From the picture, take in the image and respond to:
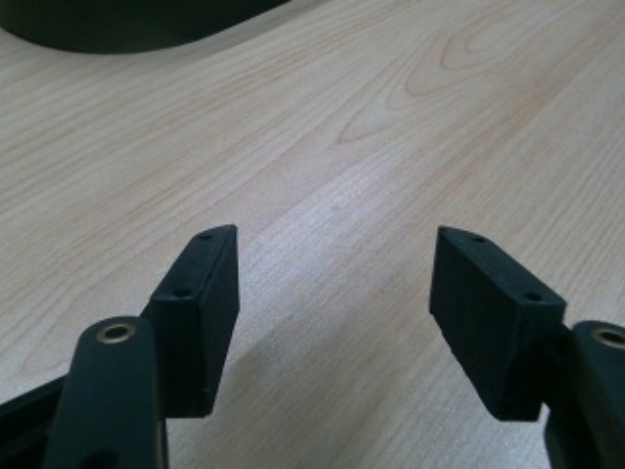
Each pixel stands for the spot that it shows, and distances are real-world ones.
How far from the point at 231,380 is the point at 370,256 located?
5.7cm

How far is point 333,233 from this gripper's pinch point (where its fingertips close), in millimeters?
29

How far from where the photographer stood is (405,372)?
11.7cm

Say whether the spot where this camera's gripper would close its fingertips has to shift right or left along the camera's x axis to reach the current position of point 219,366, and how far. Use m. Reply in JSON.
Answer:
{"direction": "left", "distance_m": 0.023}

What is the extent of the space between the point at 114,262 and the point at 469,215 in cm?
12.0

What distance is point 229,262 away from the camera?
0.295 ft

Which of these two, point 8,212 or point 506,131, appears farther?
point 506,131

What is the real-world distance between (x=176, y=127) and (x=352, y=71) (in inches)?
3.33

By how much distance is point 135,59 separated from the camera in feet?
0.614

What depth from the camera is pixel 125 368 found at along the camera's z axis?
5.7 centimetres

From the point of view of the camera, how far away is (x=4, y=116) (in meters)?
0.160

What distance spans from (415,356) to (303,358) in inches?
1.24

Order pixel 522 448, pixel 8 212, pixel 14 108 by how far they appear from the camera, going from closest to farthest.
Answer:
pixel 522 448
pixel 8 212
pixel 14 108

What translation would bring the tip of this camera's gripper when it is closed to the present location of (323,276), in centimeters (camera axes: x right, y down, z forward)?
(-0.2, 0.5, 1.9)

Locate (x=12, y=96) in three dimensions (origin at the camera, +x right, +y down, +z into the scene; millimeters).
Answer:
(-122, -56, 166)

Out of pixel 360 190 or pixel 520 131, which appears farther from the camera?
pixel 520 131

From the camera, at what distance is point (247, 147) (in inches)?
6.35

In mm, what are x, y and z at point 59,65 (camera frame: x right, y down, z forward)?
(-111, -74, 180)

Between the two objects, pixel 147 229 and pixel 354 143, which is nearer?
pixel 147 229

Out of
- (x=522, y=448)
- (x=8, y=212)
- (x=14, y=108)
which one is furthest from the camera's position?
(x=14, y=108)

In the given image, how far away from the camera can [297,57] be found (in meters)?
0.198

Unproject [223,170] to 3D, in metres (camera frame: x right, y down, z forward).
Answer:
(-0.033, -0.023, 0.154)

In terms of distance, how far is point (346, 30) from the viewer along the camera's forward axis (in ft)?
0.705

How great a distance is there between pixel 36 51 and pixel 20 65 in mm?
11

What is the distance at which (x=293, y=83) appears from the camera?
187 millimetres

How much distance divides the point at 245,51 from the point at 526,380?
7.08 inches

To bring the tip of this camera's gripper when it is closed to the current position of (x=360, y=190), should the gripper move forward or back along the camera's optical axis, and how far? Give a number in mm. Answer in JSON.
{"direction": "forward", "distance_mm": 40}
